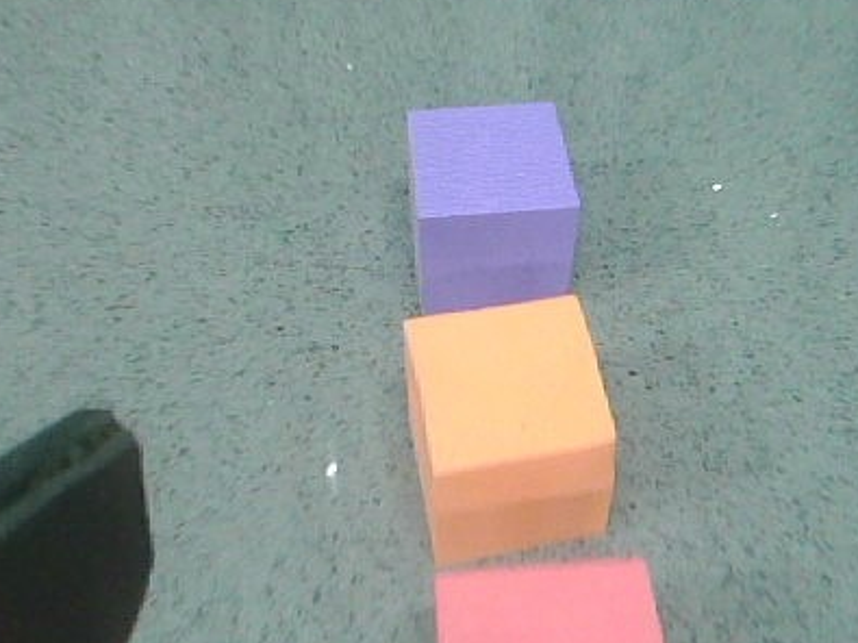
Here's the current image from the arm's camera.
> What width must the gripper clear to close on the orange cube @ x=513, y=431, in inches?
That'd be about 2.4 inches.
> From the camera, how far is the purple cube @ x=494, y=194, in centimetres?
Maybe 39.6 centimetres.
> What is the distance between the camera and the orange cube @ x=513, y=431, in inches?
The camera is 12.7 inches from the orange cube @ x=513, y=431.
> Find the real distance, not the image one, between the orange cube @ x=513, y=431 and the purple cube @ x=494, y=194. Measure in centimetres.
Around 10.4 centimetres.
